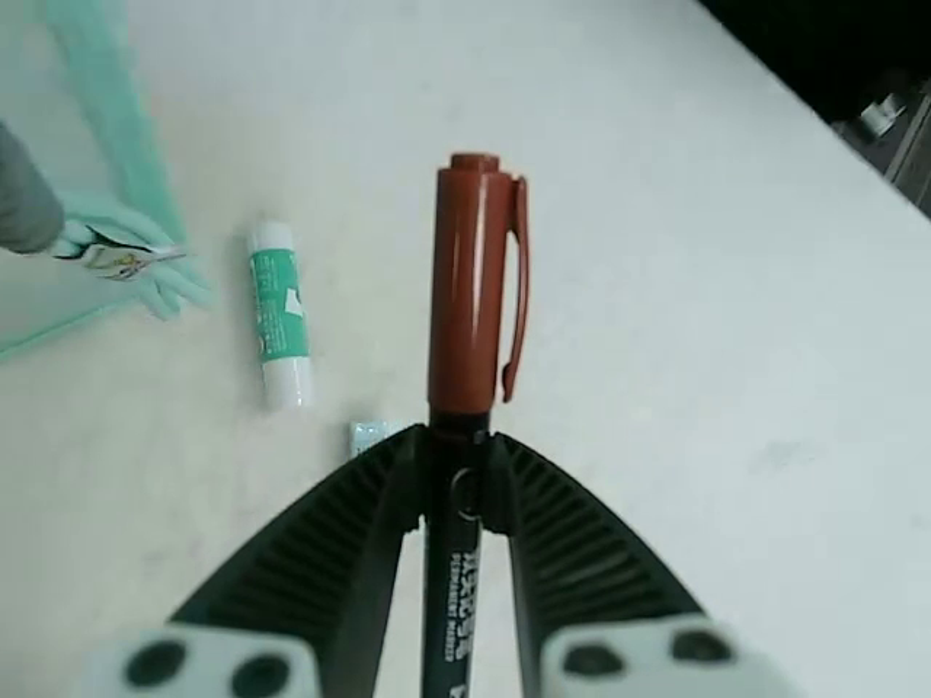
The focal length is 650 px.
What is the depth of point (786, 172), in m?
0.391
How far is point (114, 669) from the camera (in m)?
0.072
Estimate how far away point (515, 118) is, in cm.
34.6
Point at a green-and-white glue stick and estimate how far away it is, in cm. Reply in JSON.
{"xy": [280, 309], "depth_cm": 28.1}
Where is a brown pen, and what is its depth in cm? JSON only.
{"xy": [480, 199], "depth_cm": 11.8}
